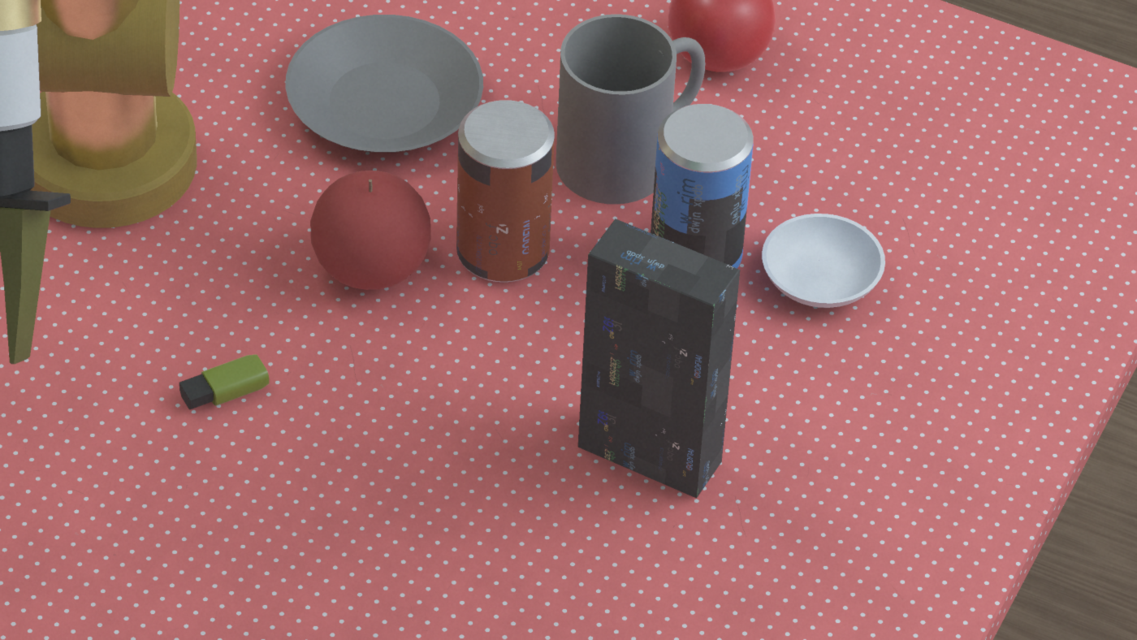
What's the camera depth reading for the box at pixel [656, 356], in meters? Number only.
2.50
How far into the scene is the point at [603, 565], counting from the camera, in meters? Number only.
2.54
quick q: the bowl at pixel [823, 260] under 6.4 metres from the cam? Answer yes or no.
yes
